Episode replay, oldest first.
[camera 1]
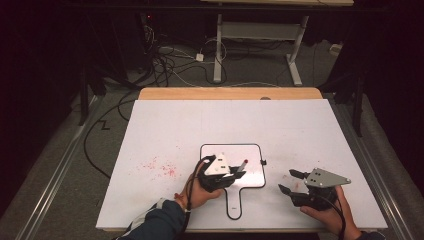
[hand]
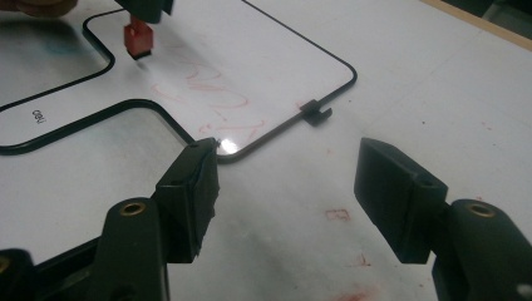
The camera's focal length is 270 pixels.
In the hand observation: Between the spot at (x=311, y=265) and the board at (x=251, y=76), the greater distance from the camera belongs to the board at (x=251, y=76).
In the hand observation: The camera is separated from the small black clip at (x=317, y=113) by 20.2 centimeters.
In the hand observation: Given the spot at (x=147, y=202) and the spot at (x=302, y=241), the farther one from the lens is the spot at (x=302, y=241).
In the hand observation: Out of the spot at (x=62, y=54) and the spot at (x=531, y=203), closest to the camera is the spot at (x=531, y=203).
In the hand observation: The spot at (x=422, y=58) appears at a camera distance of 27.9 centimeters.
